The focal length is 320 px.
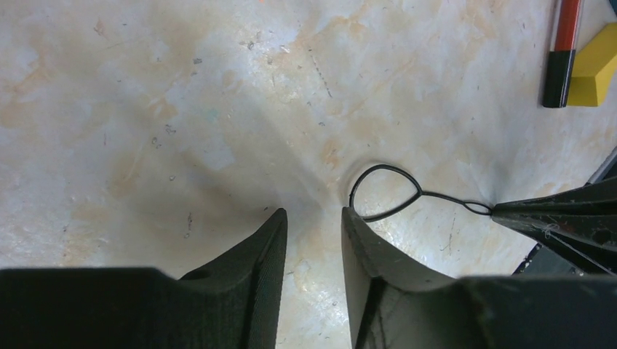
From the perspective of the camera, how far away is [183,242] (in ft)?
0.440

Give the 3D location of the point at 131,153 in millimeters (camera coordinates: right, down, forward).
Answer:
(-68, -8, 117)

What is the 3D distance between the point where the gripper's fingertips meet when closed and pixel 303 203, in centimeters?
1.0

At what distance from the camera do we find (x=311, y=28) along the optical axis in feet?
0.450

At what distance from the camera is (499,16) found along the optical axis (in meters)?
0.189

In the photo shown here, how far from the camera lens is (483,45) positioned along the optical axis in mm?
188

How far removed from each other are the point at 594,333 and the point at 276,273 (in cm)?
10.4

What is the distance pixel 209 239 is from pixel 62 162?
6.1 cm

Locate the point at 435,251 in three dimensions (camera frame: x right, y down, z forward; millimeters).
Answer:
(83, 52, 214)

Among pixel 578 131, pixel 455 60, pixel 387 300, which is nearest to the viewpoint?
pixel 387 300

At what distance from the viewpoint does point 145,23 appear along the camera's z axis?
11.0cm

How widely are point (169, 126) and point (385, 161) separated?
110 mm

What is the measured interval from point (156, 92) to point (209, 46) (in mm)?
27

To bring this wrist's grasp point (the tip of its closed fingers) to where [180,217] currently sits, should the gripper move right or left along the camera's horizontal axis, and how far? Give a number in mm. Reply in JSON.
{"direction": "left", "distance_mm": 56}

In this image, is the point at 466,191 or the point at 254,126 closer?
the point at 254,126

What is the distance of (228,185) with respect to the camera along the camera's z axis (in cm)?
13.7

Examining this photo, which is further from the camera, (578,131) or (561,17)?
(578,131)

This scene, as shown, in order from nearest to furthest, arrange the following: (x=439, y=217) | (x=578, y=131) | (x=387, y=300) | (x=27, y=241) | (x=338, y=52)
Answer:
(x=387, y=300), (x=27, y=241), (x=338, y=52), (x=439, y=217), (x=578, y=131)

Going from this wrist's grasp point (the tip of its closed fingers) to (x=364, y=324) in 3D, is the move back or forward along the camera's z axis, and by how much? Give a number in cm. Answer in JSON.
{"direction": "back", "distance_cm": 5.0}

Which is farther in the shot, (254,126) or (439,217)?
(439,217)

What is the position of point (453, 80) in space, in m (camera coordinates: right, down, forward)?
(0.082, -0.055, 0.184)

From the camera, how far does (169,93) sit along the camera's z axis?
0.388 feet

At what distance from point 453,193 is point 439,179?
19 millimetres

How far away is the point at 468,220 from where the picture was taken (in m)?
0.223

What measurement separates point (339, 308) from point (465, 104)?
146 millimetres

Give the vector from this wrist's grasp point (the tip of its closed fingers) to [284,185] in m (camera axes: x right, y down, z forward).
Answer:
(-0.014, -0.014, 0.000)

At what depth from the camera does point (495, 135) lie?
0.213 meters
